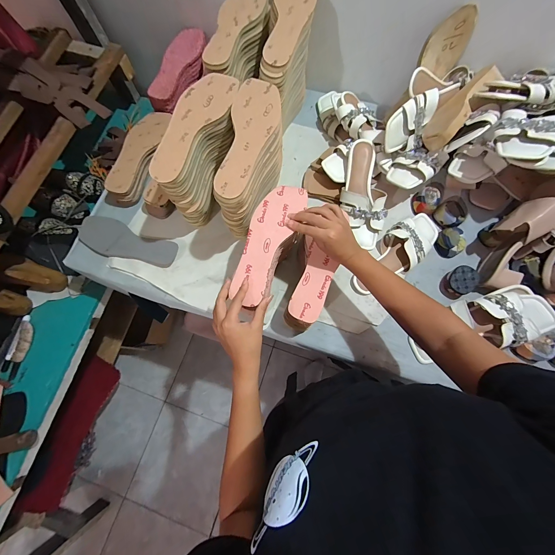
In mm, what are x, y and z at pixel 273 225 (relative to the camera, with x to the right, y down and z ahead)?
(-7, -91, 449)

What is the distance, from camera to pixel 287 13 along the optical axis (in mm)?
476

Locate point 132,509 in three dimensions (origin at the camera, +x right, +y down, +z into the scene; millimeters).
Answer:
(-622, 991, 1097)

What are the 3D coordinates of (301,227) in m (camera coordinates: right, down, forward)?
(0.041, -0.085, 0.436)

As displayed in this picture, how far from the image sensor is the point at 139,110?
88.6cm

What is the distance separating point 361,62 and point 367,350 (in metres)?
0.680

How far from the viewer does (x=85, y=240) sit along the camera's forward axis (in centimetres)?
60.2

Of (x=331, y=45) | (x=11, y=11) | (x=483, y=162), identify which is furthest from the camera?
(x=11, y=11)

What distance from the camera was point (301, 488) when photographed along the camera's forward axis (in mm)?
190

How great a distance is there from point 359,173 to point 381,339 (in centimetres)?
37.5

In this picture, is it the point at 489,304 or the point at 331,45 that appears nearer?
the point at 489,304

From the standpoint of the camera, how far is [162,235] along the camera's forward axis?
0.604 meters

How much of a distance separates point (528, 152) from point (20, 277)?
111.2cm

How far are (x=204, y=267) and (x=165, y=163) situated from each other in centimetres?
23.1

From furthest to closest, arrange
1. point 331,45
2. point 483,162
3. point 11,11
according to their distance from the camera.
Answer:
1. point 11,11
2. point 331,45
3. point 483,162

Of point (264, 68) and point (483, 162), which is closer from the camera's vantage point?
point (264, 68)

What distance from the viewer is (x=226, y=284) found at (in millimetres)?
418

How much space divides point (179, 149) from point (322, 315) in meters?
0.410

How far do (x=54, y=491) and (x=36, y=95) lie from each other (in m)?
1.208

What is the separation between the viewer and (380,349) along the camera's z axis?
521mm

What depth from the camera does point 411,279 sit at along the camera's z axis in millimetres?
569

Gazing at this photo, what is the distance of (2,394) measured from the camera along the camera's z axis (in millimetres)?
648

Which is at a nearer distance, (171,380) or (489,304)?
(489,304)
